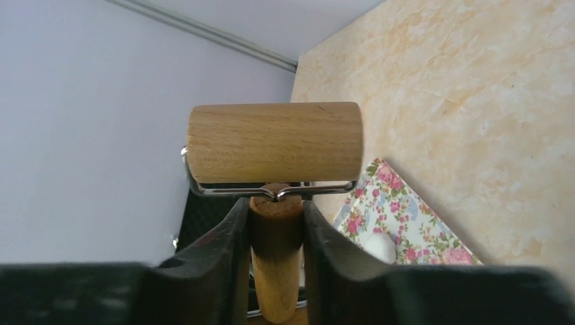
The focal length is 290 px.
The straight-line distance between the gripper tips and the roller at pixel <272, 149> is 5.2 cm.
